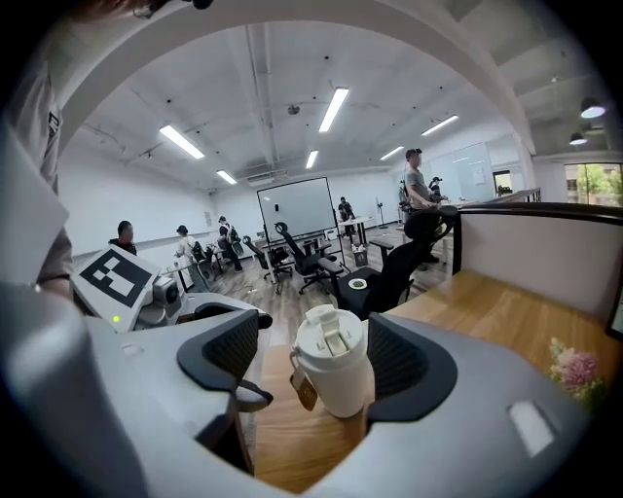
(1) How far back from the lens is the bottle seen at <333, 369>? Use m. Tell me briefly.
Solution: That's 0.12 meters.
(2) depth of the surface at <330, 173> relative to the surface at <302, 203>, how much more
Use m. Tell me briefly.
Solution: 3.18 meters.
(3) Find the distance between the surface at <355, 179> and the camera. Use m. Tell me briefly.
Solution: Looks like 5.79 meters.
(4) What's the depth to the surface at <290, 244>? Use m. Tell me briefly.
Solution: I'd estimate 2.02 meters.
(5) Identify the one closer to the camera: the surface at <210, 125> or the surface at <328, 365>. Tell me briefly.
Solution: The closer one is the surface at <328, 365>.
